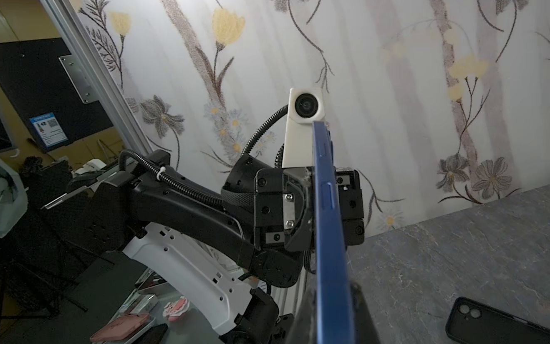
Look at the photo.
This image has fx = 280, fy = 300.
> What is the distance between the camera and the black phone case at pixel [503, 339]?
The camera is 39.7 cm from the black phone case at pixel [503, 339].
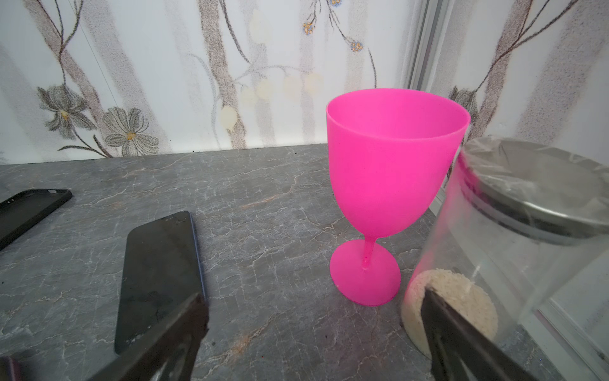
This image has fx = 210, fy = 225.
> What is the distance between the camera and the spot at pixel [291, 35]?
The camera is 40.6 cm from the spot at pixel [291, 35].
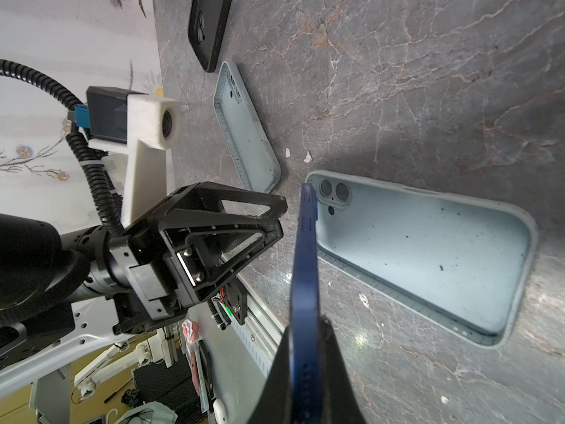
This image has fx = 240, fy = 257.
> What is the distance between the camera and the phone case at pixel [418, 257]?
The camera is 14.7 cm from the phone case at pixel [418, 257].
